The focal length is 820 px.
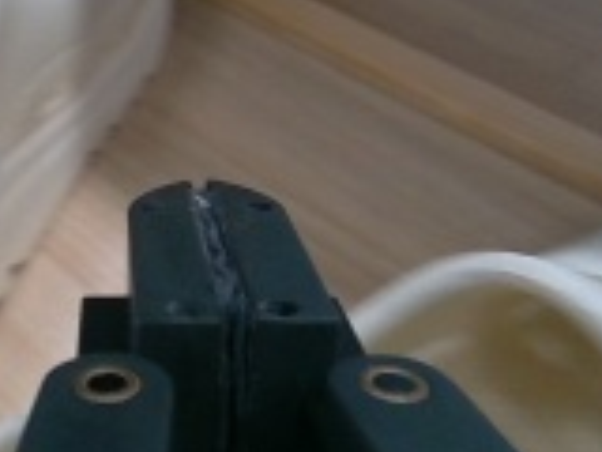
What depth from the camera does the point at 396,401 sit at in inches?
2.87

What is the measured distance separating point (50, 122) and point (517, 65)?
0.612 feet

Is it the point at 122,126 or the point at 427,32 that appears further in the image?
the point at 427,32

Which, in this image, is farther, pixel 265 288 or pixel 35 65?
pixel 35 65

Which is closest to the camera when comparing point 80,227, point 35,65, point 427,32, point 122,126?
point 35,65

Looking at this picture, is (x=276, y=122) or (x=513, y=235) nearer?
(x=513, y=235)

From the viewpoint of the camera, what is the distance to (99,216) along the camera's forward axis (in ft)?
0.907

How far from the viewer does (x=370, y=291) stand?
0.269 metres

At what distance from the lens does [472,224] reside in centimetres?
29.1

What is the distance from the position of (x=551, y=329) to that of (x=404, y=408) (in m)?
0.174

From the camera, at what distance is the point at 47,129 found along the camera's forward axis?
0.257 meters

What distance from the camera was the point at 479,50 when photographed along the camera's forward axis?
0.348 meters

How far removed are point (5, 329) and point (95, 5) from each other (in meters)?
0.112

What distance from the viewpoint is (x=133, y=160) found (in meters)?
0.295

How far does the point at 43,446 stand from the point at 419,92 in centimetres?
27.8

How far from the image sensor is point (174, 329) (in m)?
0.076

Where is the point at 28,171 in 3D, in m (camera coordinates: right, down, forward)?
(-0.087, -0.017, 0.251)

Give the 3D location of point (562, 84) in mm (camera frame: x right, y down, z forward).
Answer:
(97, -54, 338)

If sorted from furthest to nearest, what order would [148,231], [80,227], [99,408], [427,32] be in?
1. [427,32]
2. [80,227]
3. [148,231]
4. [99,408]

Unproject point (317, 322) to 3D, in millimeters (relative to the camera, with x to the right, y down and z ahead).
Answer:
(1, 9, 79)

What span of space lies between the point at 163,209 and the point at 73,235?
7.05 inches

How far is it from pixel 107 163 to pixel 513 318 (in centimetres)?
14.6

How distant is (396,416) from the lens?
71 mm
